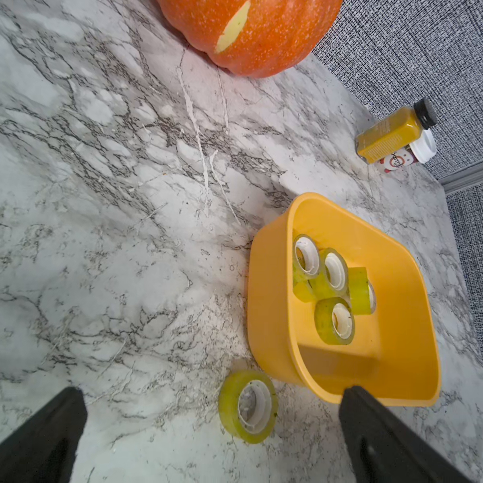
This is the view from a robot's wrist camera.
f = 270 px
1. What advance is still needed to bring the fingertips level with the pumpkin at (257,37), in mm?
about 236mm
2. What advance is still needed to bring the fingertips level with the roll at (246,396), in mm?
about 83mm
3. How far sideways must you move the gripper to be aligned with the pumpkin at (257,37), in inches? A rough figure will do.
2in to the right
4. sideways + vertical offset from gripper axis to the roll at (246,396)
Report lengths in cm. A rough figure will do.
3cm to the right; 12cm down
